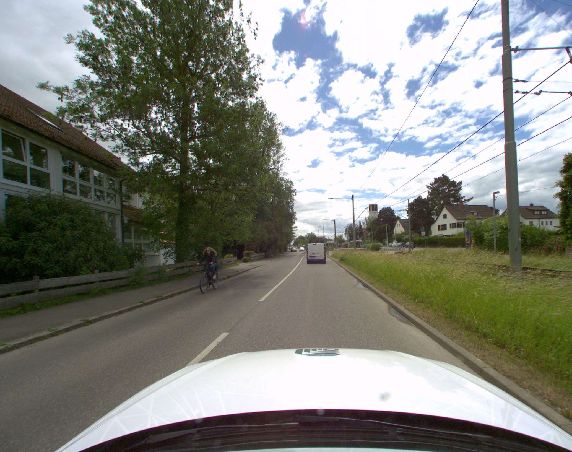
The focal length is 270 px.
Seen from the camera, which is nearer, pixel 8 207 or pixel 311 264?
pixel 8 207

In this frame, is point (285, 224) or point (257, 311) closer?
point (257, 311)

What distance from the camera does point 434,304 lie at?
5.57 metres

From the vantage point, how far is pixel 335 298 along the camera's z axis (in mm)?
7807

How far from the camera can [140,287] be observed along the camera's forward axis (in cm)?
1173

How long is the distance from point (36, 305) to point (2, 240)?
3.00 meters

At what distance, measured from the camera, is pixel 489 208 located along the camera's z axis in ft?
205

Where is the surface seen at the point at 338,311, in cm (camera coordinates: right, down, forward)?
(129, 200, 616)

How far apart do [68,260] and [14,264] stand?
128 cm

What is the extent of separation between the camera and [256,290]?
383 inches

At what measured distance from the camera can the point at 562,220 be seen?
21.2 meters

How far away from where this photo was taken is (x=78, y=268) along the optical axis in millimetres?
10312

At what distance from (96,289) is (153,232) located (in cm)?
1057

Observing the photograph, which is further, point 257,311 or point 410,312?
point 257,311

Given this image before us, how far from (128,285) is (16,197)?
4580 mm

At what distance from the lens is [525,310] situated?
3516 mm

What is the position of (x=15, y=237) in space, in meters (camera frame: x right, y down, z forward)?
(-9.27, 0.44, 10.38)

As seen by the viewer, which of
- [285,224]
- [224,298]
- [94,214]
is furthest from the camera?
[285,224]

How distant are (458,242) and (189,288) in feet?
188

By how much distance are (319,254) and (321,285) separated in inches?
554

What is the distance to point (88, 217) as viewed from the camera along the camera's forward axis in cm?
1127

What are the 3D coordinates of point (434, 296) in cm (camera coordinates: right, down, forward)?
(334, 156, 560)

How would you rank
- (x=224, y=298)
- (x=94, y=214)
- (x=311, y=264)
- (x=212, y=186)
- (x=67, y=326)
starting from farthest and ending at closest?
1. (x=311, y=264)
2. (x=212, y=186)
3. (x=94, y=214)
4. (x=224, y=298)
5. (x=67, y=326)
